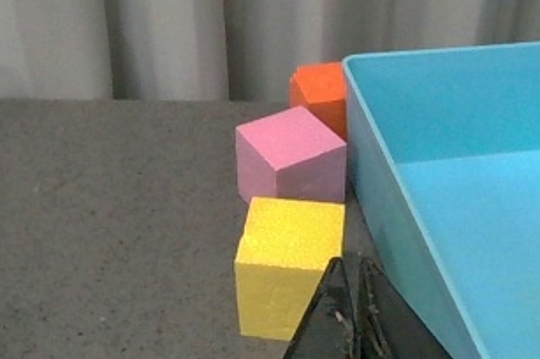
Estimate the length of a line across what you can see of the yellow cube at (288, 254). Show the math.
True size ≈ 8.4 cm
Endpoints: (280, 340), (294, 200)
Size in pixels = √((294 - 280)² + (340 - 200)²) = 141 px
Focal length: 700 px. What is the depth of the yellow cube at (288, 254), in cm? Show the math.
Depth = focal length · true size / size in pixels = 700 · 8.4 / 141 = 41.7 cm
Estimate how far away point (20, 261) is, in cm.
48.3
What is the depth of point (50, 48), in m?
0.64
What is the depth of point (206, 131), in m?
0.62
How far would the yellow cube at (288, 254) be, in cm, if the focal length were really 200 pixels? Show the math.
Depth = focal length · true size / size in pixels = 200 · 8.4 / 141 = 11.9 cm
